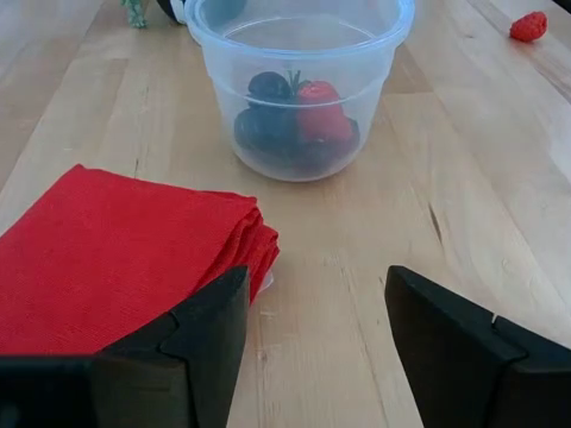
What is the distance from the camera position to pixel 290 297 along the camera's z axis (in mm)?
175

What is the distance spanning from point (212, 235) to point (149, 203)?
38 millimetres

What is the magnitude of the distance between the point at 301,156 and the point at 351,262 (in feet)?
0.20

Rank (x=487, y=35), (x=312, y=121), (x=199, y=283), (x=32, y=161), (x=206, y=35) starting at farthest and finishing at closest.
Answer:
1. (x=487, y=35)
2. (x=32, y=161)
3. (x=312, y=121)
4. (x=206, y=35)
5. (x=199, y=283)

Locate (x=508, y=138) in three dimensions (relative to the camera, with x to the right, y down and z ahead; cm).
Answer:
(14.9, -5.0, 25.6)

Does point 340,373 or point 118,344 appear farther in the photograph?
point 340,373

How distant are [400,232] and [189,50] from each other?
0.24 meters

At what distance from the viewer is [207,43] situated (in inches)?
6.37

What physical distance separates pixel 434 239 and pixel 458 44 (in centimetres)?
23.3

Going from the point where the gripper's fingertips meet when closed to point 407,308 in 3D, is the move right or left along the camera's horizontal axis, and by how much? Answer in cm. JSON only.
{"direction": "right", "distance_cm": 1.9}

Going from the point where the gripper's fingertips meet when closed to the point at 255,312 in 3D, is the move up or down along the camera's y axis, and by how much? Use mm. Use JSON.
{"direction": "down", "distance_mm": 23}

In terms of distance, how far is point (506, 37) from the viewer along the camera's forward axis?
1.165 feet

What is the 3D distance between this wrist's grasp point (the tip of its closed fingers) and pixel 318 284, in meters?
0.07

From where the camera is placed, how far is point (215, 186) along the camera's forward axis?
223 mm

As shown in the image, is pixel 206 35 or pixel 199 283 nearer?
pixel 199 283

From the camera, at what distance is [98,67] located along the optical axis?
12.26 inches

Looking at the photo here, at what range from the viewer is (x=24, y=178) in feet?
0.73

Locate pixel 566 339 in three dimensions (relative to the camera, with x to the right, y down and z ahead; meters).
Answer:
(0.121, 0.054, 0.163)

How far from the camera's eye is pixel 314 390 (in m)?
0.15

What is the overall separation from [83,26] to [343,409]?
392mm

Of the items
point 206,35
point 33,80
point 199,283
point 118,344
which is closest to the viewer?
point 118,344

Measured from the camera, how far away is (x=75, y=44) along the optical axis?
0.34m

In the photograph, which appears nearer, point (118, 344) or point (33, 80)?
point (118, 344)

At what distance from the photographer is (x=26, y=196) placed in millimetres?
215

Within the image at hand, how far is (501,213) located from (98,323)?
0.20 m

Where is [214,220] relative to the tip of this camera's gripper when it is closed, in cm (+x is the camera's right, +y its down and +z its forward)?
(-3.8, -1.8, 4.0)

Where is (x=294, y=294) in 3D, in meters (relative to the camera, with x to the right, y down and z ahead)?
(0.004, 0.037, 0.177)
